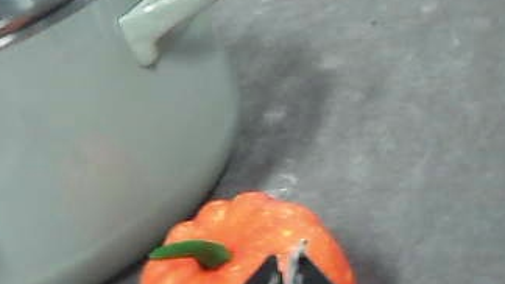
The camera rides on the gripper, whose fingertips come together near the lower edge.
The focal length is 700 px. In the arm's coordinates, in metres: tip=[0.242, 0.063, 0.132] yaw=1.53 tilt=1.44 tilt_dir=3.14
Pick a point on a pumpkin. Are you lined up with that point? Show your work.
Pumpkin: pixel (226, 278)
Spot straight below the gripper: below the picture
Offset right in the picture ~ -0.041 m
Offset up in the picture ~ 0.090 m
Picture right, in the arm's axes = (cos(yaw), sin(yaw)) = (cos(1.53), sin(1.53)) = (0.041, 0.999)
Picture up, in the arm's axes = (-sin(yaw), cos(yaw)) = (-0.999, 0.041)
Move = offset right * picture right + offset up * picture up = -0.041 * (0.041, 0.999) + 0.090 * (-0.999, 0.041) = (-0.092, -0.037) m
Target = tip + move = (0.242, 0.063) + (-0.092, -0.037) = (0.150, 0.026) m
Distance to move = sqrt((-0.092)**2 + (-0.037)**2) = 0.099 m
Lined up (within 0.02 m)? 0.099 >= 0.02, so no
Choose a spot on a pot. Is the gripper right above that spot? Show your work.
Pot: pixel (10, 170)
Spot straight below the gripper: below the picture
Offset right in the picture ~ -0.125 m
Offset up in the picture ~ 0.139 m
Picture right, in the arm's axes = (cos(yaw), sin(yaw)) = (cos(1.53), sin(1.53)) = (0.041, 0.999)
Picture up, in the arm's axes = (-sin(yaw), cos(yaw)) = (-0.999, 0.041)
Move = offset right * picture right + offset up * picture up = -0.125 * (0.041, 0.999) + 0.139 * (-0.999, 0.041) = (-0.144, -0.119) m
Target = tip + move = (0.242, 0.063) + (-0.144, -0.119) = (0.098, -0.056) m
Distance to move = sqrt((-0.144)**2 + (-0.119)**2) = 0.187 m
Lined up (within 0.02 m)? 0.187 >= 0.02, so no
